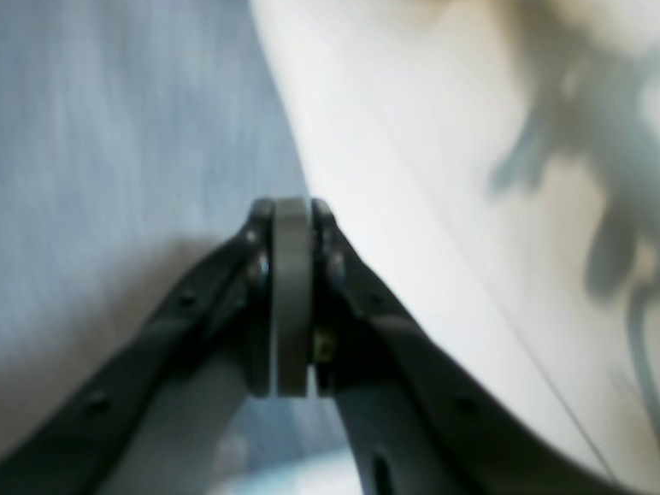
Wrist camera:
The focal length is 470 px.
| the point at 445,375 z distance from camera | 2.7 inches |
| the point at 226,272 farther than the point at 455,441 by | 1.3 inches |
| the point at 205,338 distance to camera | 3.1 inches |
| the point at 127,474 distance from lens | 2.2 inches |
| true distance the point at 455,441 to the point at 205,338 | 1.7 inches |
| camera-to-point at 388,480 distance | 3.0 inches |
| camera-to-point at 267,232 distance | 4.1 inches |
